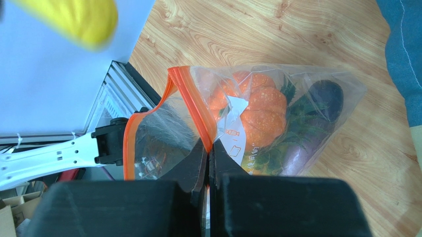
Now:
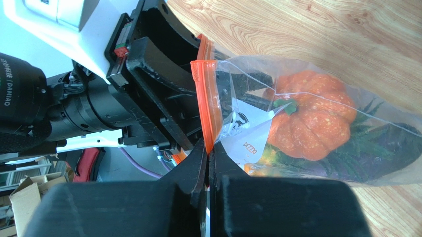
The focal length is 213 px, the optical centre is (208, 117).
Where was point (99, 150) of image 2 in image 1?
[78, 169]
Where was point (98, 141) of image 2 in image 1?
[75, 161]
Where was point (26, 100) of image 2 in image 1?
moved
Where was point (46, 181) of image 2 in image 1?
[23, 203]
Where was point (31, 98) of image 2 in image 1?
moved
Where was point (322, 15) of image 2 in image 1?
[292, 35]
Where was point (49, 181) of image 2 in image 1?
[26, 203]
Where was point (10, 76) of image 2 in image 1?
moved
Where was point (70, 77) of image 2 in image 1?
moved
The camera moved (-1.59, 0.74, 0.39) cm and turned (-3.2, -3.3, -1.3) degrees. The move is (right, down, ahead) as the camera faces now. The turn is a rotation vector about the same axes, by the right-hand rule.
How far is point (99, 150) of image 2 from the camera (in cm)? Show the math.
In image 1: (78, 169)
Lens distortion: small
With the camera's turn undone = (78, 169) rotated by (3.2, 3.3, 1.3) degrees = (95, 152)
Shift in x = 95 - 99 = -4 px, too small to triangulate
Depth ≈ 72.6 cm
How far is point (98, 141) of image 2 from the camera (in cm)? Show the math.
In image 1: (75, 161)
Lens distortion: small
With the camera's turn undone = (75, 161) rotated by (3.2, 3.3, 1.3) degrees = (92, 145)
Shift in x = 92 - 98 = -6 px, too small to triangulate
Depth ≈ 35.8 cm
